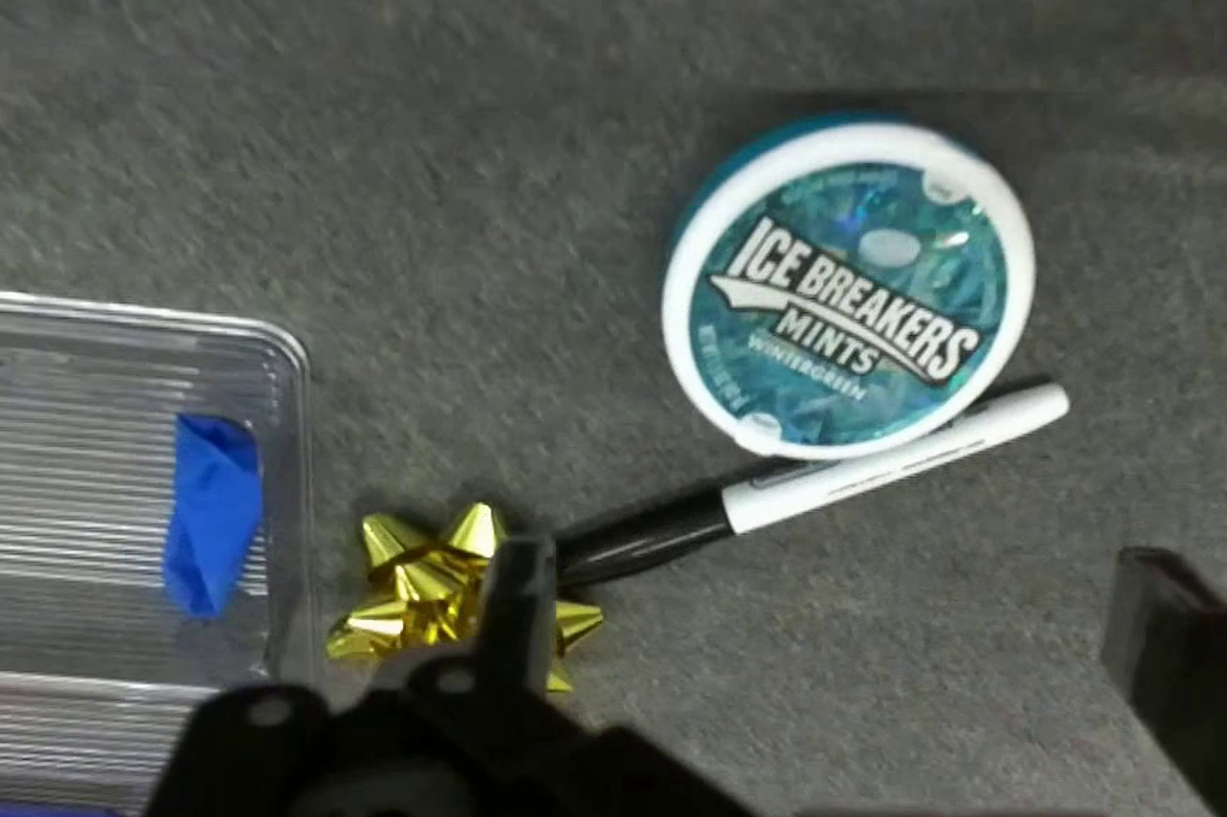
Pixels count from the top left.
Check whether the small round mint tin measures more than 200 millimeters from side to side.
Answer: Nope.
Please compare the white pen and the small round mint tin and say which is nearer to the camera.
Answer: The small round mint tin.
the depth at the gold bow? In mm, please.
Answer: 264 millimeters.
